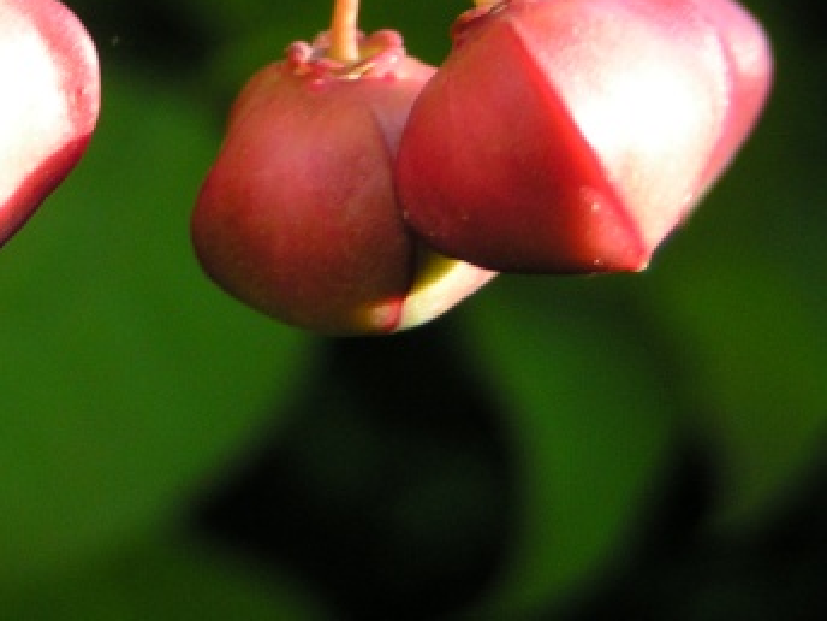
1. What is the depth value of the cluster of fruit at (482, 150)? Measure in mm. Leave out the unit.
109
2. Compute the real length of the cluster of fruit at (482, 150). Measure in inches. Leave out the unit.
0.7
